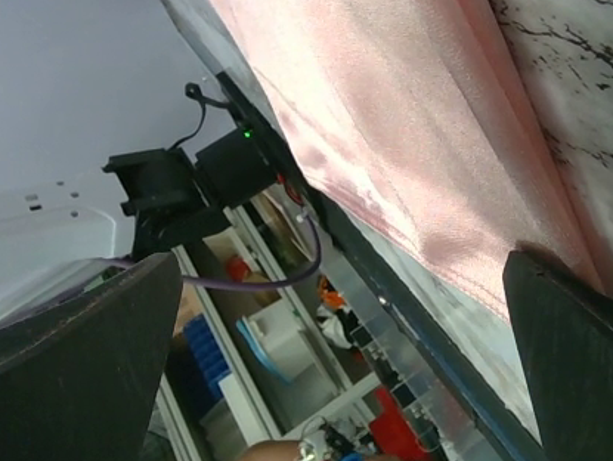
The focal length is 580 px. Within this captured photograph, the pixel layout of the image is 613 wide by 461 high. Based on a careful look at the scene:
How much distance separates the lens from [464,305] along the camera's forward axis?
9.56 inches

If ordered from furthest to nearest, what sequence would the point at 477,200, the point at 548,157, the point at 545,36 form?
1. the point at 477,200
2. the point at 548,157
3. the point at 545,36

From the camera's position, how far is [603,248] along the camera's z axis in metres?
0.11

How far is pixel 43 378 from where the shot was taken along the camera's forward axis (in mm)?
92

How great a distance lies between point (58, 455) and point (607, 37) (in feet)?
0.34

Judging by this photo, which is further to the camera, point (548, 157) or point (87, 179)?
point (87, 179)

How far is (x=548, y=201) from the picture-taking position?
10.9 cm

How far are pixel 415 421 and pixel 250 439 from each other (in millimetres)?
1475

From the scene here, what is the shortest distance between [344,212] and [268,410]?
1985 mm

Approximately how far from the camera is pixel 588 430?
95mm

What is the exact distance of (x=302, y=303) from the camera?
8.081ft

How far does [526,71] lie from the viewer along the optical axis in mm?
94

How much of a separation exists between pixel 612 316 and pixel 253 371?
2.43m

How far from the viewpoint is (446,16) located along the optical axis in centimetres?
9.7

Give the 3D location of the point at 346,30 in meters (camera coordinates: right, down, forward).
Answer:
(0.011, -0.053, 0.150)

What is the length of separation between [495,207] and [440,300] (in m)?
0.16

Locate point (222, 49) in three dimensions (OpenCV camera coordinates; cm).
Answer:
(-6.7, -14.5, 46.3)

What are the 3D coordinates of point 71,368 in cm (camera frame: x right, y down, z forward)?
(-3.8, 2.2, 10.0)

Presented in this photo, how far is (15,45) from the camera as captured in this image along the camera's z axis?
0.66m

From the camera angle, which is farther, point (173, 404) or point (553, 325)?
point (173, 404)

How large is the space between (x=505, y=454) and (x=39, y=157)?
25.72 inches

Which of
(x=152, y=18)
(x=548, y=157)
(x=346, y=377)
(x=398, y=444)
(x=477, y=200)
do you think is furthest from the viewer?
(x=346, y=377)

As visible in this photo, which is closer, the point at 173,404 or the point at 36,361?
the point at 36,361
